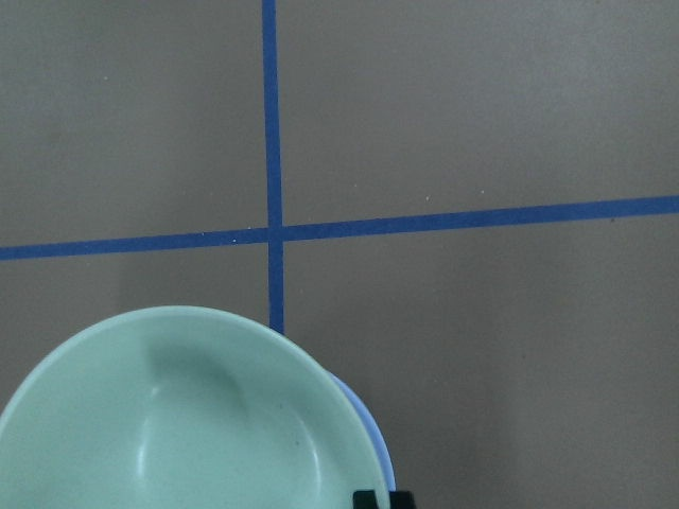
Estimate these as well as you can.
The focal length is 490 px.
(1) camera to pixel (228, 33) distance pls
No need to be exact. Reply in plain English.
Solution: Its depth is about 35 centimeters.
(2) camera to pixel (484, 344) distance pls
No need to be exact. Reply in plain English.
Solution: Its depth is about 28 centimeters.
(3) camera to pixel (470, 60) distance pls
No need to be exact. Reply in plain English.
Solution: Its depth is about 30 centimeters.
(4) camera to pixel (604, 402) distance pls
No need to be exact. Reply in plain English.
Solution: Its depth is about 26 centimeters.
(5) camera to pixel (466, 212) distance pls
No need to be exact. Reply in plain English.
Solution: Its depth is about 29 centimeters.
(6) camera to pixel (557, 205) distance pls
No need to be exact. Reply in plain English.
Solution: Its depth is about 28 centimeters.
(7) Pixel (4, 199) — depth? No need to be exact. Reply in plain English.
Solution: About 37 centimeters from the camera.
